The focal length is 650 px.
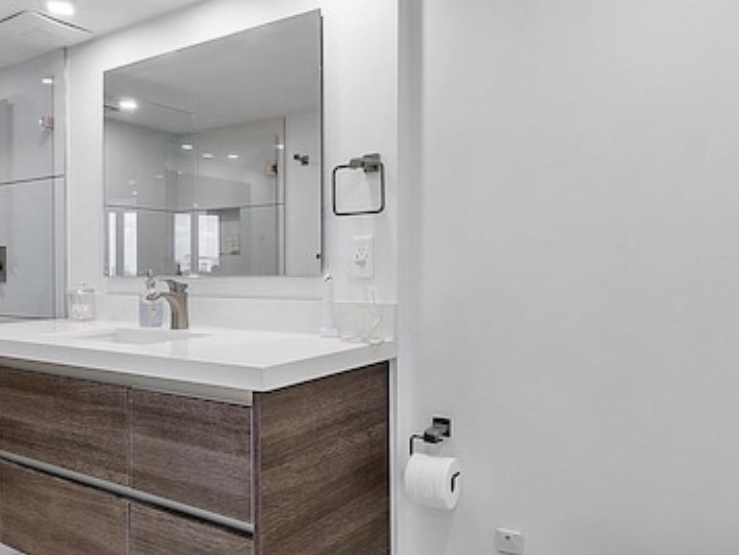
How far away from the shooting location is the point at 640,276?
1.64m

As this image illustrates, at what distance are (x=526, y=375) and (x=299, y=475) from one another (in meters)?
0.68

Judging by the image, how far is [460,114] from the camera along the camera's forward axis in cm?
189

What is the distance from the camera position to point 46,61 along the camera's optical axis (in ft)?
9.31

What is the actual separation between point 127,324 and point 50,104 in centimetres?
107

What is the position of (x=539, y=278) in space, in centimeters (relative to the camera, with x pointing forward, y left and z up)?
(178, -46, 0)

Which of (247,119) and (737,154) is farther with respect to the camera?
(247,119)

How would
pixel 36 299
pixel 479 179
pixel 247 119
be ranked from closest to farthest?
1. pixel 479 179
2. pixel 247 119
3. pixel 36 299

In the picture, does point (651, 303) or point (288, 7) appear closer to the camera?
point (651, 303)

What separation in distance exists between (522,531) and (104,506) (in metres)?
1.14

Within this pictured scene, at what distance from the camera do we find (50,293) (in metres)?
2.79

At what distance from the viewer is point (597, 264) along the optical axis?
170 centimetres

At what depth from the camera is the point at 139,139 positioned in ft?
8.22

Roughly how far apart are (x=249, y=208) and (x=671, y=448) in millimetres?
1465

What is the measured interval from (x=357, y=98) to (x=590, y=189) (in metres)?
0.75

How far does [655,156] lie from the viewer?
1625 mm

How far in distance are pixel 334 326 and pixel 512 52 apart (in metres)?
0.94

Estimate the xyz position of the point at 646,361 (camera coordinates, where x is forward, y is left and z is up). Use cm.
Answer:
(163, -69, -21)

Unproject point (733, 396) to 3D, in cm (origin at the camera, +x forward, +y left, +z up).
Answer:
(153, -85, -28)

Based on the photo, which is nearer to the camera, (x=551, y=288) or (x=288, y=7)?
(x=551, y=288)

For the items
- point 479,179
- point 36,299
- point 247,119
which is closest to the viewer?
point 479,179

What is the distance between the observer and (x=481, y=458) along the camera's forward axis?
1.86 meters

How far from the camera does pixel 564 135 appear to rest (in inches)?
68.5
